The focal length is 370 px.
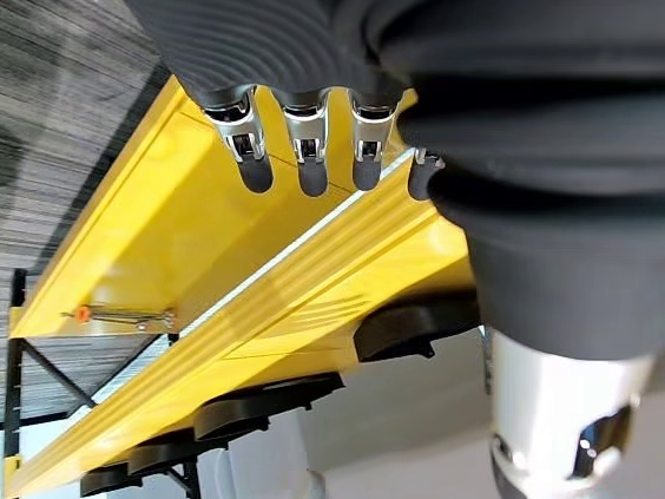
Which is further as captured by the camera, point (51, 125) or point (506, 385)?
point (51, 125)

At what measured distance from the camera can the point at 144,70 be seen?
711mm

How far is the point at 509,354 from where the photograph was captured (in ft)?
0.266

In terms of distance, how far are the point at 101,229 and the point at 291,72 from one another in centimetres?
66.9

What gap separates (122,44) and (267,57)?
755mm

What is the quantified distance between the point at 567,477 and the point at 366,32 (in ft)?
0.378

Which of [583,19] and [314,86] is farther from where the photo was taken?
[314,86]

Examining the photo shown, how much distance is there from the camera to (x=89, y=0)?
59.8 cm

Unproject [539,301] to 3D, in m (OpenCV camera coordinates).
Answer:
(0.038, 0.010, 0.067)

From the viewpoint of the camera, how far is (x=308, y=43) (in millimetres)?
75

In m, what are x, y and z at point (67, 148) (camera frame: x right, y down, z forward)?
(-0.546, -0.208, 0.776)

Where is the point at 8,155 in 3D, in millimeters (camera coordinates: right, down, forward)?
(-638, -185, 738)

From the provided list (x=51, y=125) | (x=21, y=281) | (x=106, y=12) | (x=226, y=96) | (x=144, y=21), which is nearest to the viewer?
(x=144, y=21)

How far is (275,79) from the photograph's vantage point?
87 millimetres

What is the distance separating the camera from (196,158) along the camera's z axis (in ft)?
1.937

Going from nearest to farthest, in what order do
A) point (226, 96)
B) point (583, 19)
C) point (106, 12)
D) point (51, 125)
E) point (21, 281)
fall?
point (583, 19) < point (226, 96) < point (106, 12) < point (51, 125) < point (21, 281)

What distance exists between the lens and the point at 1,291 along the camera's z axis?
103.3cm

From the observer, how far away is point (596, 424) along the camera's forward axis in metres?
0.082

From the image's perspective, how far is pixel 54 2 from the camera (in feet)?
1.913

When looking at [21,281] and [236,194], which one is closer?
[236,194]

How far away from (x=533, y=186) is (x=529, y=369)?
44mm

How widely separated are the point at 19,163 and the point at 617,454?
99.9 cm
